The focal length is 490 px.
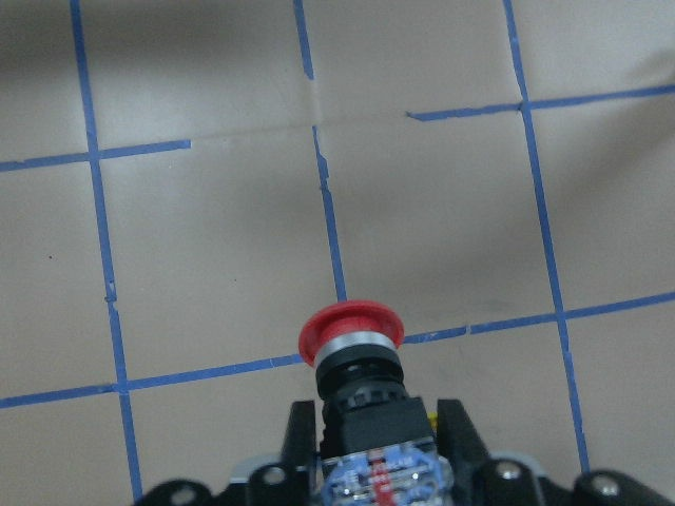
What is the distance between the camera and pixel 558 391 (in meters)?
0.539

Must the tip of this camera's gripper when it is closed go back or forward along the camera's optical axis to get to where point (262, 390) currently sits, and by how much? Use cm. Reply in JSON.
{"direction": "forward", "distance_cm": 35.7}

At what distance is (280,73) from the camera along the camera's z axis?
538 mm

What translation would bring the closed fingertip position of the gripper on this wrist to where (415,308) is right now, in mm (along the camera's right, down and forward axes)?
(70, 2, 372)

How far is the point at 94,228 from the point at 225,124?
0.575ft

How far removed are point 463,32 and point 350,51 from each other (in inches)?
5.15

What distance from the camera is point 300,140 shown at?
535 mm

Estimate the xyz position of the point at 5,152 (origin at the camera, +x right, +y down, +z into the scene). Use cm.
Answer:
(-35.1, -10.6, 51.3)

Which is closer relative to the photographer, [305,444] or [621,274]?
[305,444]

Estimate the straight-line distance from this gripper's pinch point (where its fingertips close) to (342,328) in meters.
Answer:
0.036

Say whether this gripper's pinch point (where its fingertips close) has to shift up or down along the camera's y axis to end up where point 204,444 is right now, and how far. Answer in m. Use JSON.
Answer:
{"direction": "down", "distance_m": 0.141}

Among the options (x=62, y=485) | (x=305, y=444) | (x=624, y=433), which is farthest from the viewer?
(x=624, y=433)

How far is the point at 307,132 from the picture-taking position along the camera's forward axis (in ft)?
1.757

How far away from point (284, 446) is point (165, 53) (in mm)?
513

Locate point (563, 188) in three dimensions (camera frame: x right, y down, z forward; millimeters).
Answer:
(252, -73, 552)

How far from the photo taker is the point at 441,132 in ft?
1.791

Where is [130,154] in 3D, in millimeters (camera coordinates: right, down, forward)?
(-222, -105, 521)

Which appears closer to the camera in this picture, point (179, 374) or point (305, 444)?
point (305, 444)

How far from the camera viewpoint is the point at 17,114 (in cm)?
51.6

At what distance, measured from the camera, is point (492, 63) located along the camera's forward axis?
0.555m

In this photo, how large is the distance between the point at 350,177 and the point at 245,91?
0.148 m

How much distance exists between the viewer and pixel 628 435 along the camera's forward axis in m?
0.541

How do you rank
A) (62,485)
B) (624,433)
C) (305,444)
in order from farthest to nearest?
(624,433)
(62,485)
(305,444)

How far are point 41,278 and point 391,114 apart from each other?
41.1cm

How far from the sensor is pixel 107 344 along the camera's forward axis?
1.669 ft

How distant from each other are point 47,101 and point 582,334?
632 millimetres
